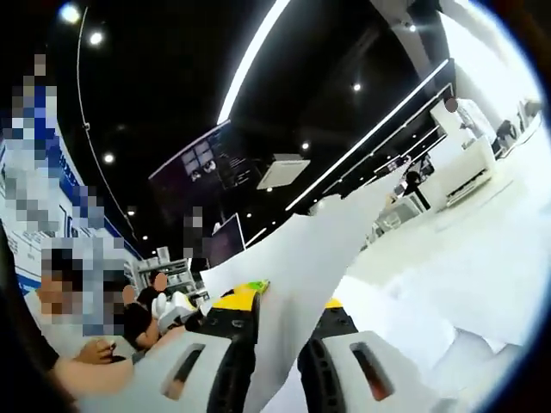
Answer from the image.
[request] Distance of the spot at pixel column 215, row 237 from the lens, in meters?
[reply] 0.85
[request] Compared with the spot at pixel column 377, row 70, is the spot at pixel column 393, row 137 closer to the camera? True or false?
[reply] False
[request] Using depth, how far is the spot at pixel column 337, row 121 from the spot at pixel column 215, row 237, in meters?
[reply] 3.28
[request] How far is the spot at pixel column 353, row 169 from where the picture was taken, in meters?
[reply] 5.30
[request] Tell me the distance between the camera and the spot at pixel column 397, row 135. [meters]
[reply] 4.24
